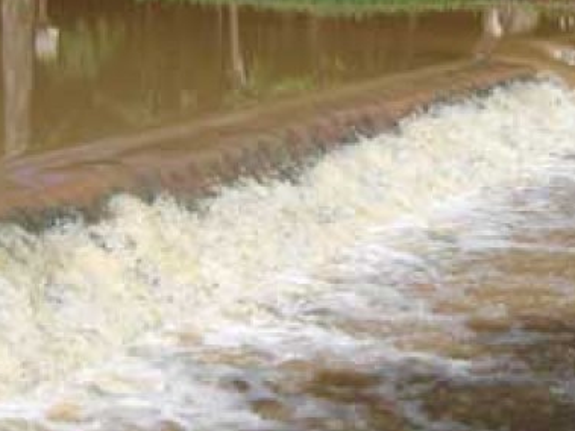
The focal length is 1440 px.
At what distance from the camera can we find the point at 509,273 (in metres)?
7.11

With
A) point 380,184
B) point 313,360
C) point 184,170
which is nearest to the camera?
point 313,360

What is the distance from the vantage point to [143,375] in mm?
5628

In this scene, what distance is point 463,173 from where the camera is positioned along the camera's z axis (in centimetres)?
943

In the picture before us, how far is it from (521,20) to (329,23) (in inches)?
109

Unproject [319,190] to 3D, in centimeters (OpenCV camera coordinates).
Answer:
(18, -14, 797)

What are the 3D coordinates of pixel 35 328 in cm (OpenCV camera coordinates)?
(-97, 43, 565)

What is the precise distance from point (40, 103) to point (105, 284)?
4.16 meters

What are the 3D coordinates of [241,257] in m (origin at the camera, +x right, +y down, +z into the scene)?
(-0.22, 0.20, 6.98)

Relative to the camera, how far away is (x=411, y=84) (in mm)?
10115

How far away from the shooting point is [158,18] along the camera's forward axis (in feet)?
53.8

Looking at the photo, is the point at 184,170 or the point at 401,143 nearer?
the point at 184,170

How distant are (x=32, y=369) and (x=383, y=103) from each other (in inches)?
171

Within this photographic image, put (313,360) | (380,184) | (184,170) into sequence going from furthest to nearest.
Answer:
1. (380,184)
2. (184,170)
3. (313,360)

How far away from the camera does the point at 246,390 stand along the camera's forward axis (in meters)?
5.46

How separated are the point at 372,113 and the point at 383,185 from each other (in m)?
0.72

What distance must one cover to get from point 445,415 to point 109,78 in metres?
6.81

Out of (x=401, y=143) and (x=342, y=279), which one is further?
(x=401, y=143)

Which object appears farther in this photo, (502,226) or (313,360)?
(502,226)

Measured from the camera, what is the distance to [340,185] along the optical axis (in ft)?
26.9

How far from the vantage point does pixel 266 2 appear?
19.0 meters

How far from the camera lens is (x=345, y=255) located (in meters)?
7.50

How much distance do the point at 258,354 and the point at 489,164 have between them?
4.26 meters
